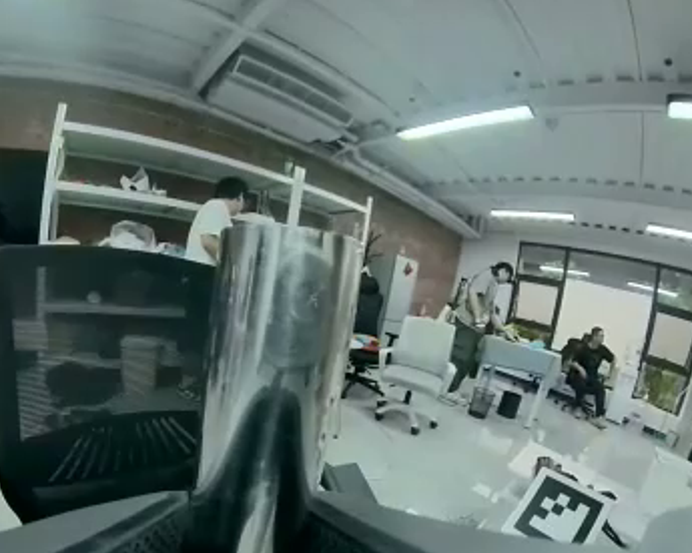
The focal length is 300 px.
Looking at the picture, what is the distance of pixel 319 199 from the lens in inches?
131.53

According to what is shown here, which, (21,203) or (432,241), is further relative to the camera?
(432,241)

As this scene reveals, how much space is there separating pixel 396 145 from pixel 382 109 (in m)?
1.189

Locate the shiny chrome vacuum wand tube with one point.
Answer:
(277, 339)

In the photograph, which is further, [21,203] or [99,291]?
[21,203]

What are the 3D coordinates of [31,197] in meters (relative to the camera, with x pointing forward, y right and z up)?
(1.432, -2.112, 0.726)

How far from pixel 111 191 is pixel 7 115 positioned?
1.405m

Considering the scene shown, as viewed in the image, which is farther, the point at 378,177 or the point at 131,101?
the point at 378,177

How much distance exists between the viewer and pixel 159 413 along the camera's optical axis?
468mm

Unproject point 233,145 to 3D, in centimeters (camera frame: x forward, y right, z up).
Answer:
(309.8, -110.5, 145.5)

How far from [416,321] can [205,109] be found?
2.903 m

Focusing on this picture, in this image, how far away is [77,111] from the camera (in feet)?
6.349

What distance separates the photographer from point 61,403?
0.321 m

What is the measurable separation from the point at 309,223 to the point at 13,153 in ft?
10.159

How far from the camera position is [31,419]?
0.873ft

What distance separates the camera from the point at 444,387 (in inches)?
101.06

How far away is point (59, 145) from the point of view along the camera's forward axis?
142.8 cm

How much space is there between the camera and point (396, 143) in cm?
424.7
